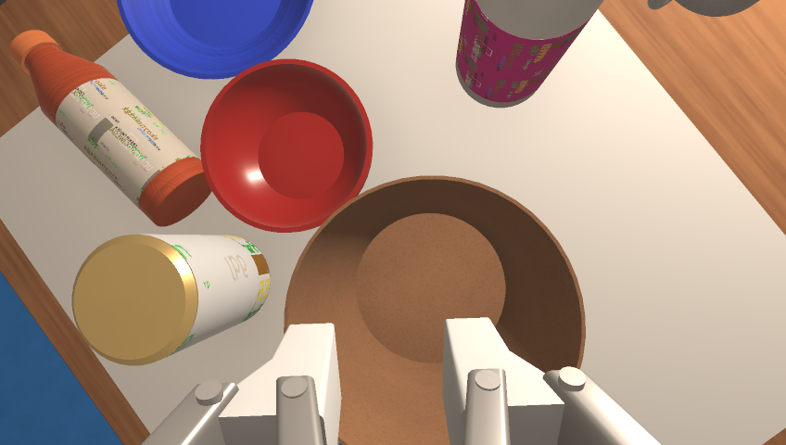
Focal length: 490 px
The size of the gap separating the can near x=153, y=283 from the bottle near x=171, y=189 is 2 centimeters.
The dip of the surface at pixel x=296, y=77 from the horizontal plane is 69 degrees.
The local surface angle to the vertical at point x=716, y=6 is 1 degree.
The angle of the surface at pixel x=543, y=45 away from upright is 0 degrees.
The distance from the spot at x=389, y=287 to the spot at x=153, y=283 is 16 centimeters.
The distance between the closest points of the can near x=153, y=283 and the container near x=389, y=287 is 5 centimeters.
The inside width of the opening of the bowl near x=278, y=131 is 11 centimeters.
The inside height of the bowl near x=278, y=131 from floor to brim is 4 centimeters.
